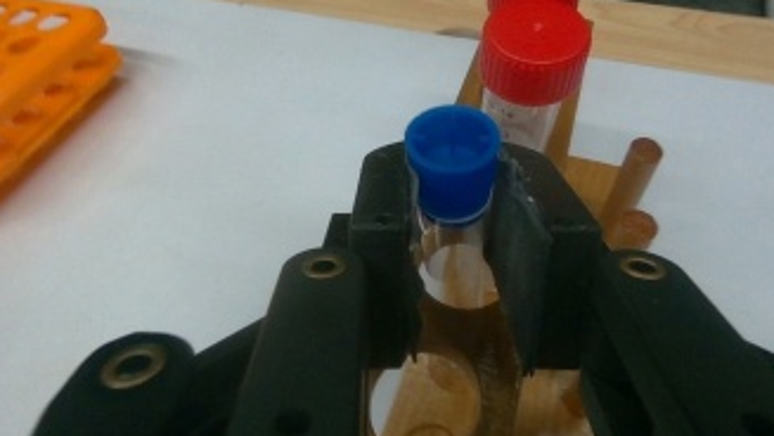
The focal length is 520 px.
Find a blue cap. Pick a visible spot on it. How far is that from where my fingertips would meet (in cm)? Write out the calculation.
Where the fingertips would meet: at (442, 190), depth ≈ 11.2 cm
Blue cap: at (453, 133), depth ≈ 8.9 cm
Forward = object depth - fingertip depth = 8.9 - 11.2 = -2.3 cm
Right of the fingertips ≈ 0.0 cm
Down from the fingertips ≈ -1.1 cm
Distance = sqrt(forward^2 + right^2 + down^2) = sqrt((-2.3)^2 + 0.0^2 + (-1.1)^2) = 2.5 cm
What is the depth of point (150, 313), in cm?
20.8
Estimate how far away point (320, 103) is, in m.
0.284
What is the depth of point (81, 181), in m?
0.258
